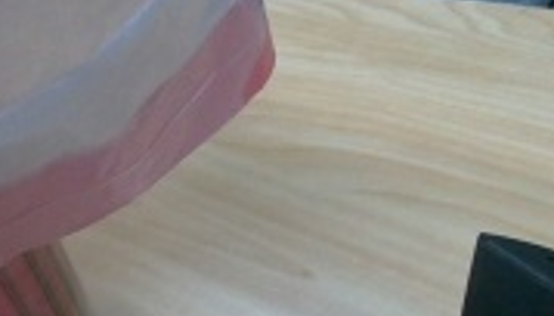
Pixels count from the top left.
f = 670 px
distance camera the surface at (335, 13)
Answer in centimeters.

39.9

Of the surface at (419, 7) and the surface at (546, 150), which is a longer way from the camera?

surface at (419, 7)

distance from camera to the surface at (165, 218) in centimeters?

29.9

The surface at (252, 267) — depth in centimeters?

26.9

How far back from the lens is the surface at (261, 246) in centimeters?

27.7

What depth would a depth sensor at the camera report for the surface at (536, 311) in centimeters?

9.0

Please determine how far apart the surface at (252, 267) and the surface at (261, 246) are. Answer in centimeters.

1.2

